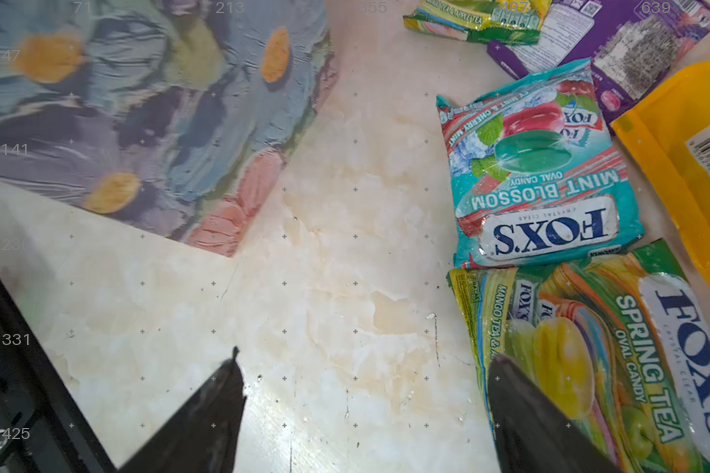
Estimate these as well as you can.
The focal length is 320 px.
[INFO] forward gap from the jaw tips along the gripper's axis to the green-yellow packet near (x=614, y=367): 6 cm
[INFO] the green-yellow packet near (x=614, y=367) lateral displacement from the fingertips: 15 cm right
